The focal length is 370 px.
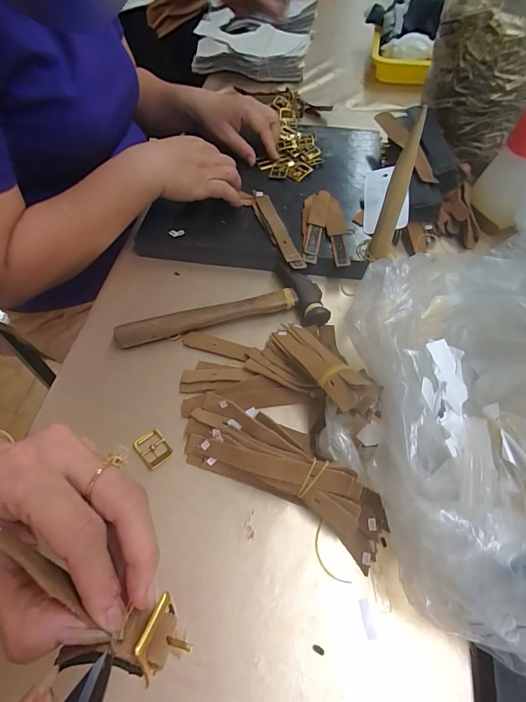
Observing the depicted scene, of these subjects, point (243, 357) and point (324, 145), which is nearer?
point (243, 357)

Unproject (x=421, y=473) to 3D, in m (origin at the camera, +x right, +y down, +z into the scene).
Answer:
(0.103, 0.080, 0.241)

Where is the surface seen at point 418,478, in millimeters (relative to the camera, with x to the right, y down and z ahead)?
(100, 82, 238)

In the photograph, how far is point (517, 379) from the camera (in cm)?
28.7

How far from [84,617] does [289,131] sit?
1.956 ft

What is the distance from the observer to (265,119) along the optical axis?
48.7cm

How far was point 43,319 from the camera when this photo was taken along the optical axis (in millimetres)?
521

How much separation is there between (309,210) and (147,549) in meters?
0.410

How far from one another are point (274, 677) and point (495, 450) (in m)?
0.218

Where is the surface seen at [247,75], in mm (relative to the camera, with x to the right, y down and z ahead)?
(-28, -510, 700)

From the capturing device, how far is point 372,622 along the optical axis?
0.835ft

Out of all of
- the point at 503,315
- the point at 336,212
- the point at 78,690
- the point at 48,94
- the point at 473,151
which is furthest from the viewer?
the point at 473,151

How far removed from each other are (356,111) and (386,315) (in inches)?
20.63

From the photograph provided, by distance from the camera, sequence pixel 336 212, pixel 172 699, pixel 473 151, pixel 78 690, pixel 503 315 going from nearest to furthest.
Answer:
pixel 78 690 < pixel 172 699 < pixel 503 315 < pixel 336 212 < pixel 473 151

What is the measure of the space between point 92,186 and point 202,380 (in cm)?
23.0

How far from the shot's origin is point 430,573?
0.708 feet

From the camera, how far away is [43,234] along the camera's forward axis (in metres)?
0.385

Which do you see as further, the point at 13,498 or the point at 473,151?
the point at 473,151

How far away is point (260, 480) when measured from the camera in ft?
0.958

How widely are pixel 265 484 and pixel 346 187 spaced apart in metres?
0.396

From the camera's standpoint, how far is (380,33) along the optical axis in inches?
27.87

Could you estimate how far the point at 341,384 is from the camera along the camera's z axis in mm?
302

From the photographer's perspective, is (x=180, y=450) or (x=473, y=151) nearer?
(x=180, y=450)
